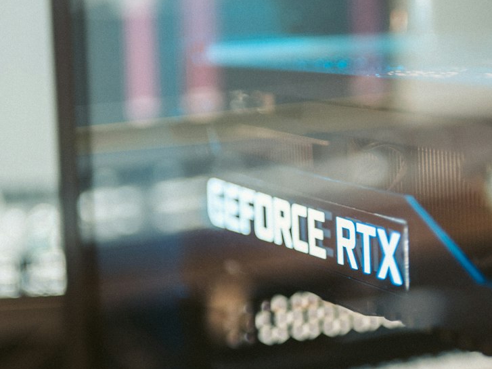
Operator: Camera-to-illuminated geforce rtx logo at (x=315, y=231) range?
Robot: approx. 40.3 cm
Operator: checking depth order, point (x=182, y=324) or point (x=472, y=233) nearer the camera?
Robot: point (x=472, y=233)
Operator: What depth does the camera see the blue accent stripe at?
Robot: approx. 36.8 cm
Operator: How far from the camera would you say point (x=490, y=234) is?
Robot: approx. 37.1 cm
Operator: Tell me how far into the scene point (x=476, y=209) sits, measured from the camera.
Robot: approx. 37.3 cm
